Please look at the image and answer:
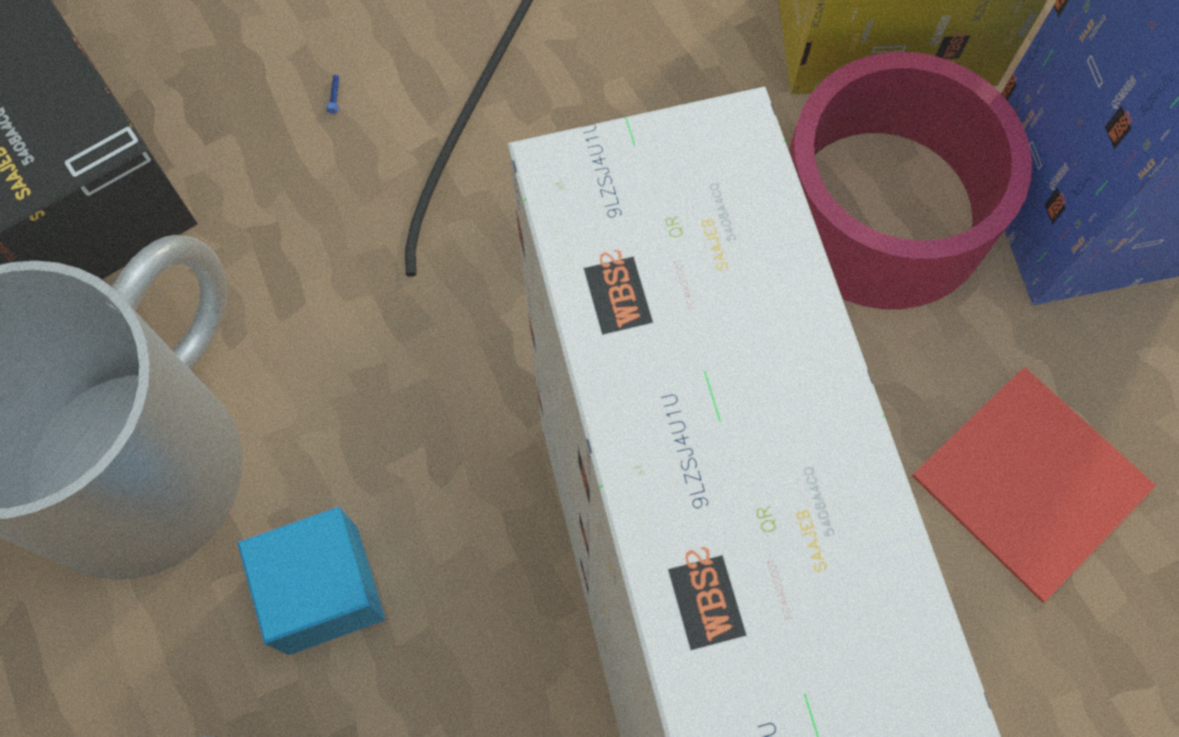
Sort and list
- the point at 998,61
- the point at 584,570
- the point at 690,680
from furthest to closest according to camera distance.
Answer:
1. the point at 998,61
2. the point at 584,570
3. the point at 690,680

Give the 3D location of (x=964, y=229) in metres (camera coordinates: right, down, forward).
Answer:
(0.158, -0.058, 0.482)

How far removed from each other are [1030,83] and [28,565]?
16.60 inches

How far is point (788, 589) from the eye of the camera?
0.219m

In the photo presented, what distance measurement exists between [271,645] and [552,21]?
0.971 ft

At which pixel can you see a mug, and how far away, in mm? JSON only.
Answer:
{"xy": [89, 404], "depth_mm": 450}

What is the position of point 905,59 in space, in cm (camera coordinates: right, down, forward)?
(12.6, -12.3, 45.5)

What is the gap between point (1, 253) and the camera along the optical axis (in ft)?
1.387

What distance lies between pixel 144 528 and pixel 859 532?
10.35 inches

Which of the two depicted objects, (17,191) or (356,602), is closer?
(356,602)

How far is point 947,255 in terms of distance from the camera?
1.394 feet

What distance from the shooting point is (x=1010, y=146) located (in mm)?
441

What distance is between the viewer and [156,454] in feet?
1.195

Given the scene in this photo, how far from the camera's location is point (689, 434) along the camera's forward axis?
229mm

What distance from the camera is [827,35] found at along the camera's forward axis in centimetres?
46.5

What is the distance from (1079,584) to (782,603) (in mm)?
262

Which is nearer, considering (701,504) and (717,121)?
(701,504)

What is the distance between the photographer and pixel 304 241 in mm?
479
